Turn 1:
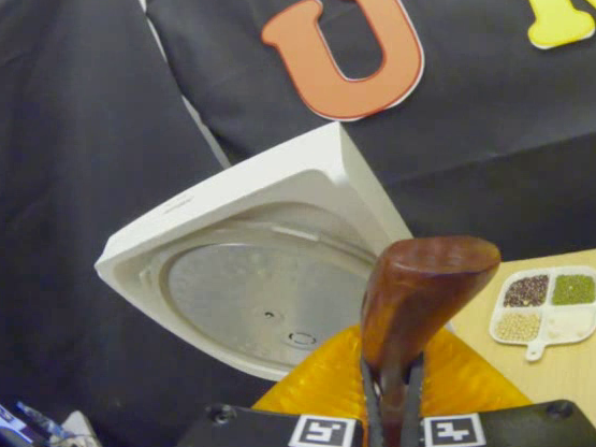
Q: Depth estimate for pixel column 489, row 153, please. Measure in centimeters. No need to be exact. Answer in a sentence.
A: From the look of it, pixel column 489, row 153 is 52 cm from the camera.
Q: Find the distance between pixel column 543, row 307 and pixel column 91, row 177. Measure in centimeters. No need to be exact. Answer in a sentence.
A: As the crow flies, pixel column 543, row 307 to pixel column 91, row 177 is 108 cm.
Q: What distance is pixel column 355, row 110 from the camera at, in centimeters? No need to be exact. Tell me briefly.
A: Pixel column 355, row 110 sits 61 cm from the camera.
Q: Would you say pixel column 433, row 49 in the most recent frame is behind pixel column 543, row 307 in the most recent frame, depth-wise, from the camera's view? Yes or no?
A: Yes.
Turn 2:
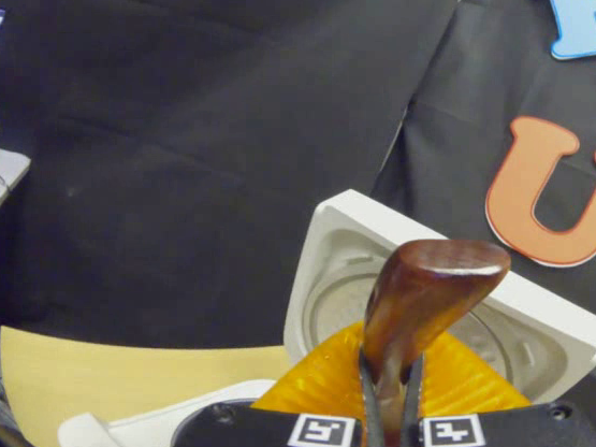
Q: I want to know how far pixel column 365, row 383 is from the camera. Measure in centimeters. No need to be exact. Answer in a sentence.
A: In camera coordinates, pixel column 365, row 383 has a depth of 10 cm.
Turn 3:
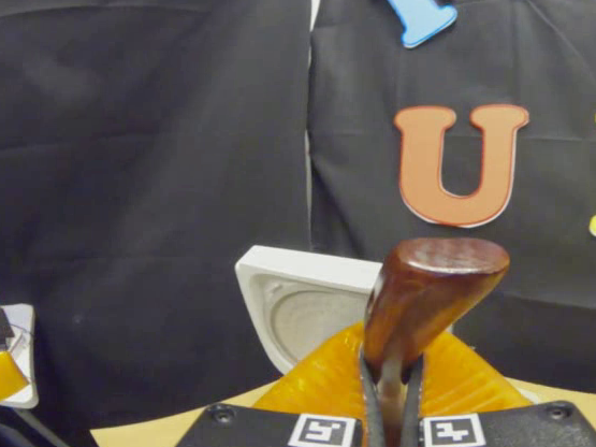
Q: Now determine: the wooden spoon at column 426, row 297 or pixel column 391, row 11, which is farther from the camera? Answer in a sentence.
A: For the wooden spoon at column 426, row 297 versus pixel column 391, row 11, the deeper object is pixel column 391, row 11.
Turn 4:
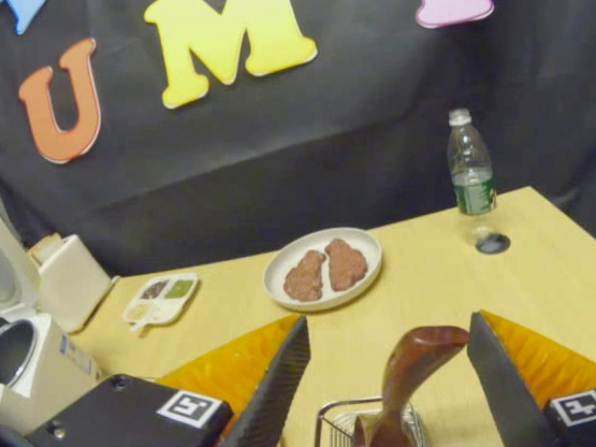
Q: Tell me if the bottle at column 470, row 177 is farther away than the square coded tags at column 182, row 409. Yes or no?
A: Yes.
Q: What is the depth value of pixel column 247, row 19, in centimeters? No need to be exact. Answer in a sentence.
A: The camera's distance to pixel column 247, row 19 comes out to 61 cm.
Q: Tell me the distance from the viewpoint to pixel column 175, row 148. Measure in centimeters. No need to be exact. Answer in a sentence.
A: The camera is separated from pixel column 175, row 148 by 74 cm.
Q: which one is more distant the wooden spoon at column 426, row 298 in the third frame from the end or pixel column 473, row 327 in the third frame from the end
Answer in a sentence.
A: Between the wooden spoon at column 426, row 298 in the third frame from the end and pixel column 473, row 327 in the third frame from the end, the object deeper in the scene is pixel column 473, row 327 in the third frame from the end.
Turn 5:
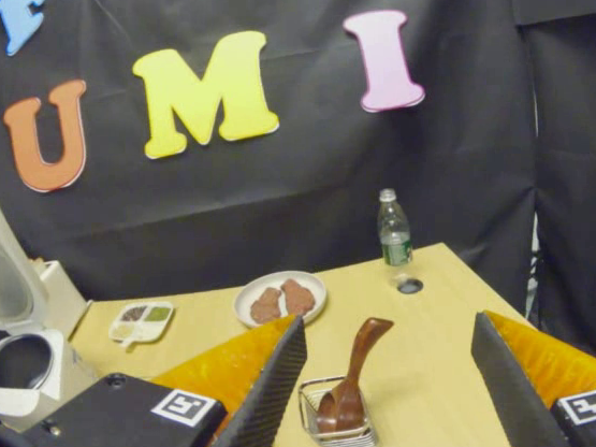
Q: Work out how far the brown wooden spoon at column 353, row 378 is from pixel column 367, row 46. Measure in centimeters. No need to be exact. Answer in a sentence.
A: As the crow flies, the brown wooden spoon at column 353, row 378 to pixel column 367, row 46 is 83 cm.
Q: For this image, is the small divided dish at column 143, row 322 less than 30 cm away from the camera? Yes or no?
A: No.
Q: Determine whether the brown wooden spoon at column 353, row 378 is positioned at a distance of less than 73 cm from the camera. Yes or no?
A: Yes.
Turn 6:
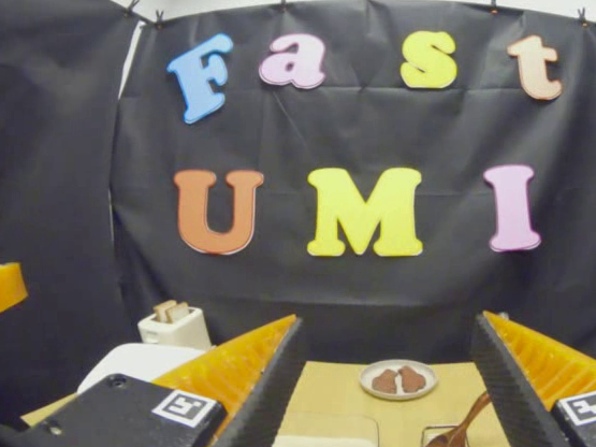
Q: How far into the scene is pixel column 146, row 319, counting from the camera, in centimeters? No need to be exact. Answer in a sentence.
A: Relative to the camera, pixel column 146, row 319 sits at a depth of 89 cm.
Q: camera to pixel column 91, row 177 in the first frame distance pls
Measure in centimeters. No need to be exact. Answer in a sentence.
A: The distance between the lens and pixel column 91, row 177 in the first frame is 85 cm.
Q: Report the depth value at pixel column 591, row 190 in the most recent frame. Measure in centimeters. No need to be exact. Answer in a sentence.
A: Measured from the camera, pixel column 591, row 190 in the most recent frame is 85 cm away.
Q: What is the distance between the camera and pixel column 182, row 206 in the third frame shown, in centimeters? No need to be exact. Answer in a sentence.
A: Pixel column 182, row 206 in the third frame shown appears at a camera distance of 100 cm.
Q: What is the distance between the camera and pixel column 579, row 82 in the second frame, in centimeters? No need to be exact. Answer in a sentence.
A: The depth of pixel column 579, row 82 in the second frame is 46 cm.
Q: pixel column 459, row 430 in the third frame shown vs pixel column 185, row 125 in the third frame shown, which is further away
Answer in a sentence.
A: Comparing pixel column 459, row 430 in the third frame shown with pixel column 185, row 125 in the third frame shown, the object at greater depth is pixel column 185, row 125 in the third frame shown.
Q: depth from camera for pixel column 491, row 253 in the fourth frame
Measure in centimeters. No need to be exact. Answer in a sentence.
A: The distance between the lens and pixel column 491, row 253 in the fourth frame is 44 cm.
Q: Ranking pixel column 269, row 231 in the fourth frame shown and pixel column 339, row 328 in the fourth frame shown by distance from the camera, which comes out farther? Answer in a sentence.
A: Of pixel column 269, row 231 in the fourth frame shown and pixel column 339, row 328 in the fourth frame shown, the more distant from the viewpoint is pixel column 269, row 231 in the fourth frame shown.
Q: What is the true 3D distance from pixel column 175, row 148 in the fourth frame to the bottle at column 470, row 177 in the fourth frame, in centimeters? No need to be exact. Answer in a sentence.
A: Going straight from pixel column 175, row 148 in the fourth frame to the bottle at column 470, row 177 in the fourth frame covers 62 cm.
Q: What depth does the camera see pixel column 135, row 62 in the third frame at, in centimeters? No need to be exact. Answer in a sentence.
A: Pixel column 135, row 62 in the third frame appears at a camera distance of 84 cm.
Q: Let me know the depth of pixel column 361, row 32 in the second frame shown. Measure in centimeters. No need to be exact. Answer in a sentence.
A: The depth of pixel column 361, row 32 in the second frame shown is 73 cm.
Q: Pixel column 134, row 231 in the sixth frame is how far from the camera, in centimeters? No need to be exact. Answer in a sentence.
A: The camera depth at pixel column 134, row 231 in the sixth frame is 109 cm.
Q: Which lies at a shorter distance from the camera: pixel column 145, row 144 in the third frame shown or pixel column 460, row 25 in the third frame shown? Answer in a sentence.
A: Checking pixel column 145, row 144 in the third frame shown against pixel column 460, row 25 in the third frame shown, the one with less depth is pixel column 460, row 25 in the third frame shown.
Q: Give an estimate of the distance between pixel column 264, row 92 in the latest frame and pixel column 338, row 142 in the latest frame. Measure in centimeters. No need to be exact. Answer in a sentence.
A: The segment joining pixel column 264, row 92 in the latest frame and pixel column 338, row 142 in the latest frame has a length of 34 cm.
